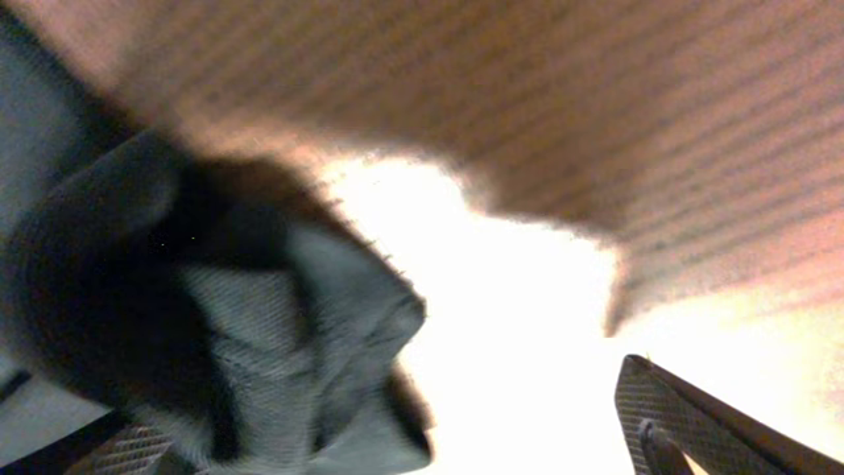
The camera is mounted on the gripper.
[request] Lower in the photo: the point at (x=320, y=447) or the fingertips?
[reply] the point at (x=320, y=447)
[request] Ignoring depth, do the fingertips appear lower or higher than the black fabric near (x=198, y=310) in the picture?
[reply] lower
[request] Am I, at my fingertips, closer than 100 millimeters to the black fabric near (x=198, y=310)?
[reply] yes
